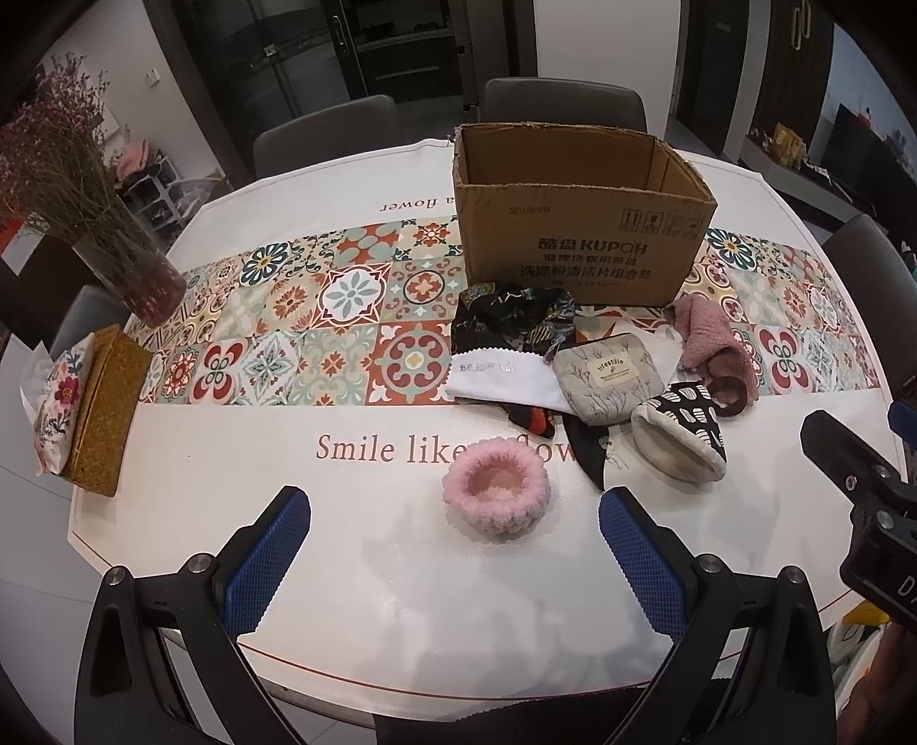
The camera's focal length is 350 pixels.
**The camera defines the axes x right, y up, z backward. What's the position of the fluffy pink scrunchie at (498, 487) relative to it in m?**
(0.037, -0.082, -0.289)

